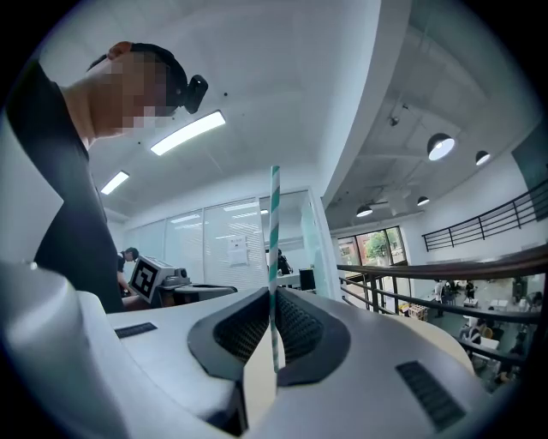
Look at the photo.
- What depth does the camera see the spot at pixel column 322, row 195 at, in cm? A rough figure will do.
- 206 centimetres.
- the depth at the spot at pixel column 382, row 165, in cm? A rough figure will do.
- It's 307 centimetres away.
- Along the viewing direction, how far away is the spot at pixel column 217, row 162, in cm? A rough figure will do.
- The spot at pixel column 217, row 162 sits about 257 centimetres away.
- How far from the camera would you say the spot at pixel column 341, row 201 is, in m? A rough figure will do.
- 4.59 metres from the camera.
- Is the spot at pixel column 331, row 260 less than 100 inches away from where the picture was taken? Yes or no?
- Yes
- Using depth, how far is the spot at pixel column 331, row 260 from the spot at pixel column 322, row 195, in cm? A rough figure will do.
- ~105 centimetres
